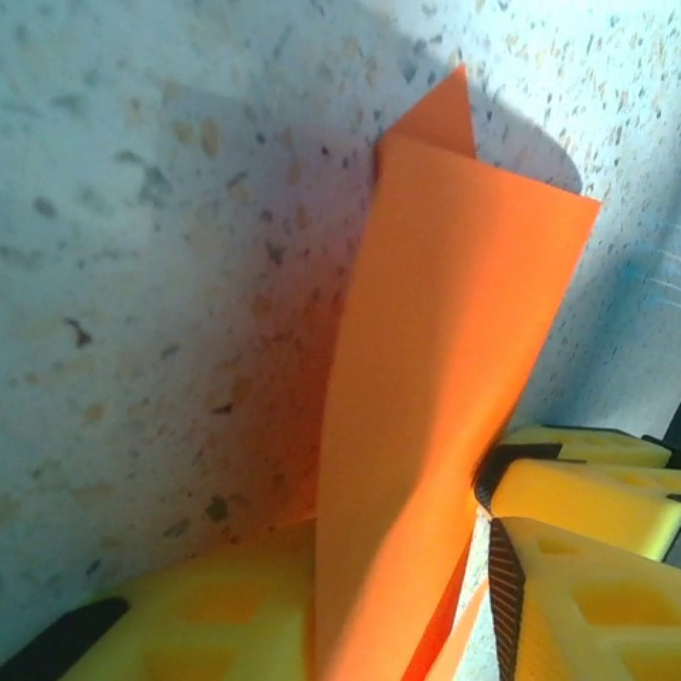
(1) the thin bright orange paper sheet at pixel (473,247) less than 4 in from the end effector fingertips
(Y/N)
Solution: Y
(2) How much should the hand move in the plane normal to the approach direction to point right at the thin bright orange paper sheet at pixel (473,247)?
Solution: right by 0.4 in and up by 1.6 in
